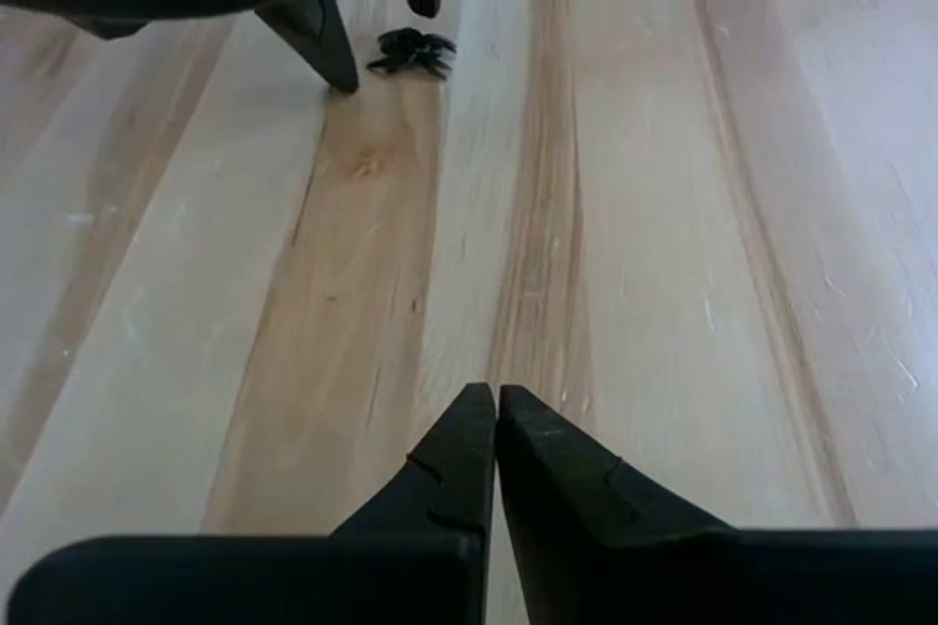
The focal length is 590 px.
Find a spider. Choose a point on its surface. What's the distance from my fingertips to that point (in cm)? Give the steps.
Where the fingertips would meet: at (506, 421), depth ~ 10.9 cm
Spider: at (412, 51), depth ~ 21.8 cm
Ahead = object depth - fingertip depth = 21.8 - 10.9 = 10.9 cm
Right of the fingertips ~ -2.4 cm
Down from the fingertips ~ -12.0 cm
Straight-line distance = sqrt(ahead**2 + right**2 + down**2) = sqrt(10.9**2 + (-2.4)**2 + (-12.0)**2) = 16.4 cm
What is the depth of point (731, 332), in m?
0.155
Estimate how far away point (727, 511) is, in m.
0.130
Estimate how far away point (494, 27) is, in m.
0.229
